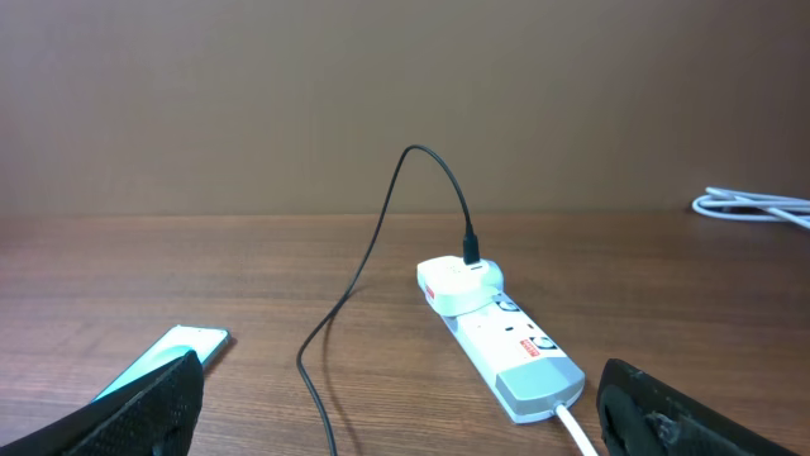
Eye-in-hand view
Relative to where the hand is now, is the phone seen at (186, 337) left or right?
left
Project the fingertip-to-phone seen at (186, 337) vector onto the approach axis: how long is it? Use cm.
24.2cm
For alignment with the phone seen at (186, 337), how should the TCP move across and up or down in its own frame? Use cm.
20.9cm left, 19.1cm down
